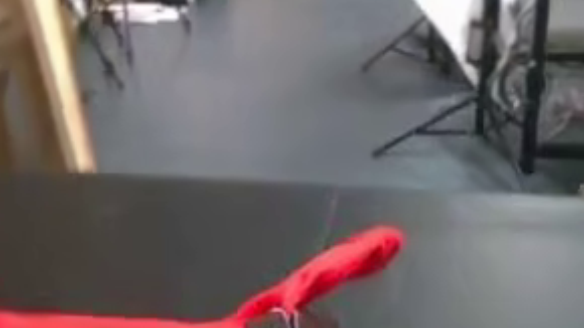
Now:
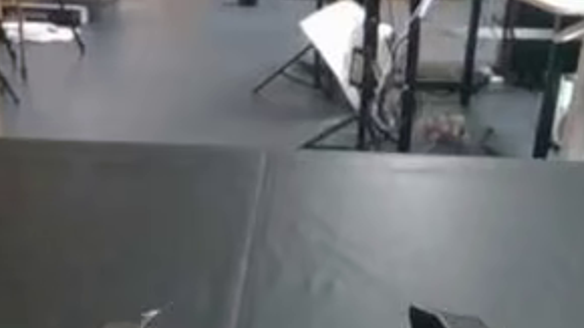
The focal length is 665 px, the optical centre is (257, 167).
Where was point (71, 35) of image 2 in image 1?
[177, 15]
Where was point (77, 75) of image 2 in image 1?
[182, 57]
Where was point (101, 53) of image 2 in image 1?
[207, 32]
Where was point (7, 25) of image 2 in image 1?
[113, 7]
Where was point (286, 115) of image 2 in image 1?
[398, 94]
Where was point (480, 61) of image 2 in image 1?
out of view
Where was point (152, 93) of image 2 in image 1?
[256, 73]
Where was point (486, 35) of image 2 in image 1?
out of view
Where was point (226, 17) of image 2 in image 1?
out of view
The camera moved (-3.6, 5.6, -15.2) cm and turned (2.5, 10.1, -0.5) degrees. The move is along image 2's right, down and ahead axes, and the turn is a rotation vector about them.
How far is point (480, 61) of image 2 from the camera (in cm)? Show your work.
In image 1: out of view, so can't triangulate
Depth ≈ 387.4 cm
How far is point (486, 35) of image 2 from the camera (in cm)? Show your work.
In image 1: out of view, so can't triangulate
Depth ≈ 395.9 cm
